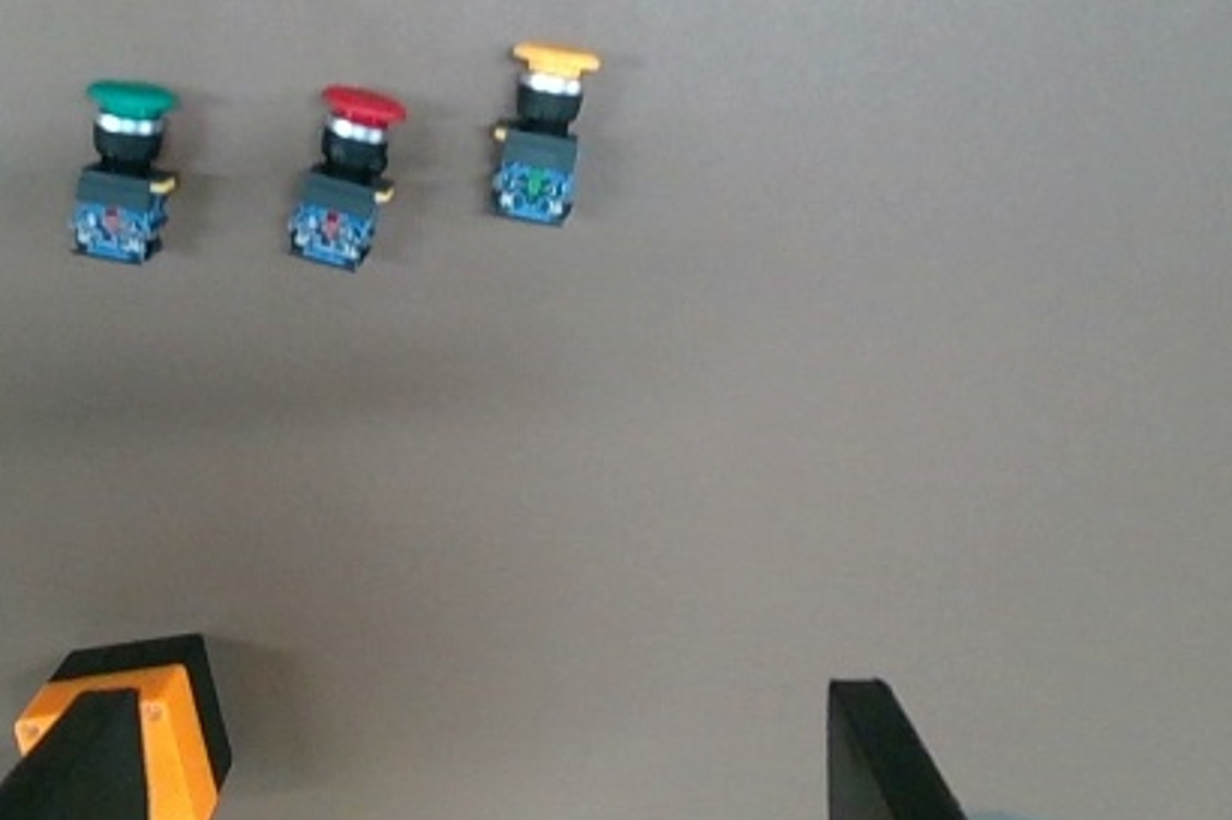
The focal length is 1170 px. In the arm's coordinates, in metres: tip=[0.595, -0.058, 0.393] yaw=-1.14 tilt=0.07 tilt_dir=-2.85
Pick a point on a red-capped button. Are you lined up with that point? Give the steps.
Red-capped button: at (353, 103)
Spot straight below the gripper: (539, 252)
Gap right in the image ≈ -0.080 m
Gap up in the image ≈ 0.073 m
Image right, in the arm's axes = (cos(yaw), sin(yaw)) = (cos(-1.14), sin(-1.14)) = (0.418, -0.909)
Image up, in the arm's axes = (-sin(yaw), cos(yaw)) = (0.909, 0.418)
Move = gap right * image right + gap up * image up = -0.080 * (0.418, -0.909) + 0.073 * (0.909, 0.418) = (0.033, 0.103) m
Goal = tip + move = (0.595, -0.058) + (0.033, 0.103) = (0.628, 0.045) m
Distance to move = sqrt(0.033^2 + 0.103^2) = 0.108 m
Lined up (within 0.02 m)? 0.108 >= 0.02, so no
